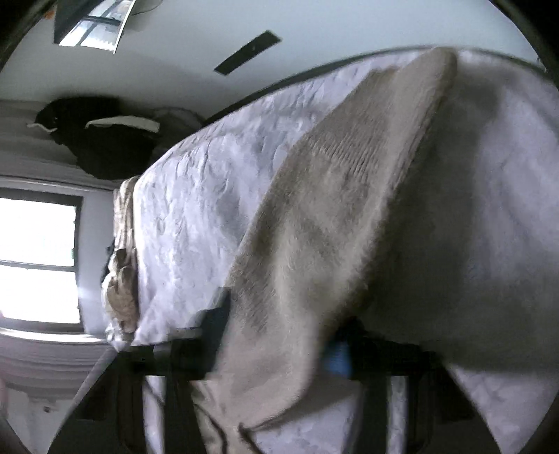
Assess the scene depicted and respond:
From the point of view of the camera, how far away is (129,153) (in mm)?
1073

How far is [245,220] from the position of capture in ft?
0.584

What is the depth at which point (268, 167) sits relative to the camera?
0.154 metres

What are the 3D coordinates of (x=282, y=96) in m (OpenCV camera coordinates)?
(0.006, -0.112, 0.144)

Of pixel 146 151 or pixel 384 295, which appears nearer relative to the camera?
pixel 384 295

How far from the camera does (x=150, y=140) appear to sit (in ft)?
3.755

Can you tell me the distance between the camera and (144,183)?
37.3 cm

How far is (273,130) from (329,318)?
0.131 meters

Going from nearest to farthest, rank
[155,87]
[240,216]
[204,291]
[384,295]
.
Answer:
[384,295], [240,216], [204,291], [155,87]

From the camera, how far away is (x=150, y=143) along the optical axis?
115.1cm

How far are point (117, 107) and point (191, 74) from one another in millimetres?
755

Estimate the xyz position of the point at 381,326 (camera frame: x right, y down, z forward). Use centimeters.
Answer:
(6.6, 5.6, 11.2)

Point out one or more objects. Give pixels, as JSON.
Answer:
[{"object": "bright window", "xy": [35, 262]}]

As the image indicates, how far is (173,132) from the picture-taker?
3.956ft

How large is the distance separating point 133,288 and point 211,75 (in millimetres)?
1022

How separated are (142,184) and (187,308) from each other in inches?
11.51

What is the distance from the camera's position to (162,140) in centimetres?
120.0

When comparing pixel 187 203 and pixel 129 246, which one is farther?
pixel 129 246
